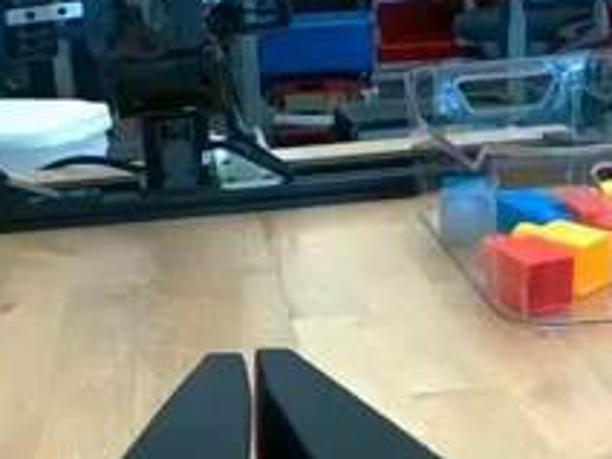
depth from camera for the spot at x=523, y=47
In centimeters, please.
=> Roughly 362.7 cm from the viewpoint.
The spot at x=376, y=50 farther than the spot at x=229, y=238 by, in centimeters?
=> 332.9 cm, approximately.
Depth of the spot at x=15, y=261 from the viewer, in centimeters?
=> About 68.2 cm from the camera.
